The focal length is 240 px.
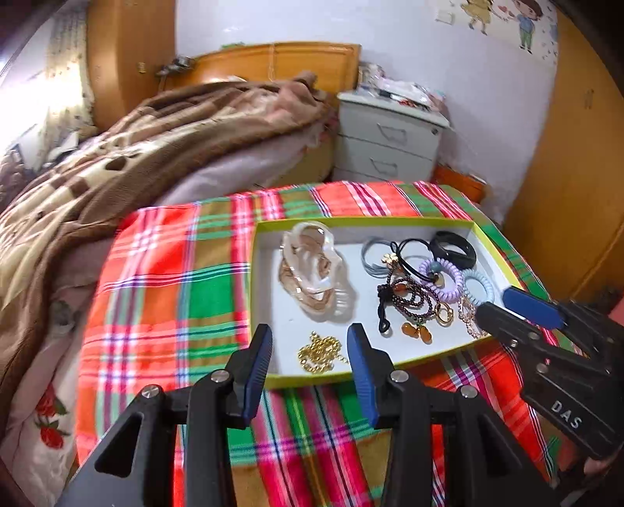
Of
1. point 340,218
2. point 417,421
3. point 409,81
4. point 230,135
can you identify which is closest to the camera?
point 417,421

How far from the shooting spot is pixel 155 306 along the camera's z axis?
0.190m

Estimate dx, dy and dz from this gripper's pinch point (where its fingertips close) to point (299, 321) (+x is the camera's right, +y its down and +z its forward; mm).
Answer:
(-7, 8, 62)

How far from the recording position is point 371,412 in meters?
0.067

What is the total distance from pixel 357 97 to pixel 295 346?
84.6 cm

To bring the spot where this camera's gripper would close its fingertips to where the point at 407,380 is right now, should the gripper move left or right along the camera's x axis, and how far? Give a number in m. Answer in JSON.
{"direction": "right", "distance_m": 0.035}

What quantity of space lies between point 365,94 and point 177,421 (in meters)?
0.972

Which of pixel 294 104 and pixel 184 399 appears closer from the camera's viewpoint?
pixel 184 399

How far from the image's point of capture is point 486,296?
0.708 feet

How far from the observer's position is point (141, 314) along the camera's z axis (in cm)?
18.3

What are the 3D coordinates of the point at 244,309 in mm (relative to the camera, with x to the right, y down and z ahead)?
(-55, 35, 199)

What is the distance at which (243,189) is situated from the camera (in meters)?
0.535

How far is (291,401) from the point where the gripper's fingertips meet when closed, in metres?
0.063

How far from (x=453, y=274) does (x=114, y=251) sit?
1.345 ft

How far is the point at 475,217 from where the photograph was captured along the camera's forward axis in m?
0.325

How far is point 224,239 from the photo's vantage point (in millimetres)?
253

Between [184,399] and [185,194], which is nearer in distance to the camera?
[184,399]

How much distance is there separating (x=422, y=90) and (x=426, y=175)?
44.3cm

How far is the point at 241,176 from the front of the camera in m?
0.495

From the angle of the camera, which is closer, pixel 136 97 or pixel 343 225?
pixel 343 225

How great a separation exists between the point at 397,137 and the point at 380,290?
29.78 inches

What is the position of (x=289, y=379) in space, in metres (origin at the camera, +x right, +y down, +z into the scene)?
(-0.012, 0.068, 0.136)

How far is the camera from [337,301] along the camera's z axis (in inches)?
8.15

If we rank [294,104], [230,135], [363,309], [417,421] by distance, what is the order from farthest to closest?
1. [294,104]
2. [230,135]
3. [363,309]
4. [417,421]

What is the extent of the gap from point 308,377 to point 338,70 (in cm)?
128.6

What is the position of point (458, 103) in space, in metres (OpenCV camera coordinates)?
(0.762, -0.836, 0.818)

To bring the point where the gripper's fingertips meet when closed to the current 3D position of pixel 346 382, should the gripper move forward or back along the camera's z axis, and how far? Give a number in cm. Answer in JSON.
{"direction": "forward", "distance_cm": 3.1}
